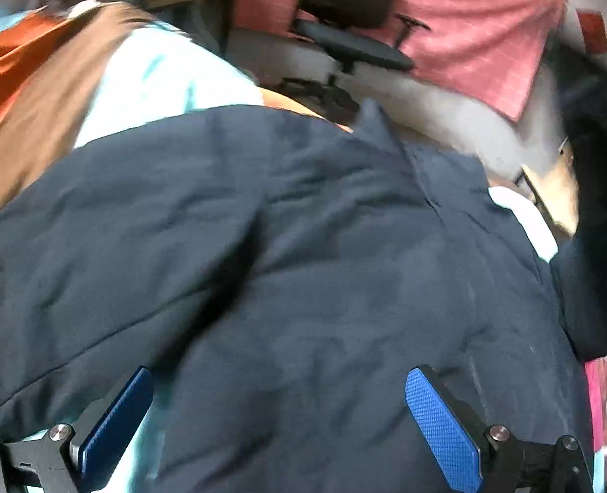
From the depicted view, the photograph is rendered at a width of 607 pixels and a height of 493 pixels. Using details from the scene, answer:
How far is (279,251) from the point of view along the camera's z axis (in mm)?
214

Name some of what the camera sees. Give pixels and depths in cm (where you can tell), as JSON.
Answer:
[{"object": "black office chair", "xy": [349, 15]}, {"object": "large dark navy jacket", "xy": [300, 270], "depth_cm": 21.5}]

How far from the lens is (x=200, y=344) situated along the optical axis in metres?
0.17

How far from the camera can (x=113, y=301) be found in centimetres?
15.8

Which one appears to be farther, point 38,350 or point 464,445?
point 38,350

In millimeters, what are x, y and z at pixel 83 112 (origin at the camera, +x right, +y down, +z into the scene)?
(-223, -150, 231)

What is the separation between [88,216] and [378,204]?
0.25m

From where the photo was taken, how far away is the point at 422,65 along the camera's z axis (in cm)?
144.9

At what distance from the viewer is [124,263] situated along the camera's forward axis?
17.0 cm

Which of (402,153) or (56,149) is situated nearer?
(56,149)

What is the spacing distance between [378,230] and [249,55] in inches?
67.89

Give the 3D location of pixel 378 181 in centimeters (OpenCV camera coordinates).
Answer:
(7.4, -6.5, 28.7)

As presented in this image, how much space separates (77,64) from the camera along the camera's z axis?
0.817ft

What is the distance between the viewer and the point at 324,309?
204 mm

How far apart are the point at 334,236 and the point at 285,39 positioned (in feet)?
5.50

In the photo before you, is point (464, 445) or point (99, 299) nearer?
point (464, 445)

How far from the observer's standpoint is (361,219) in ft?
0.84
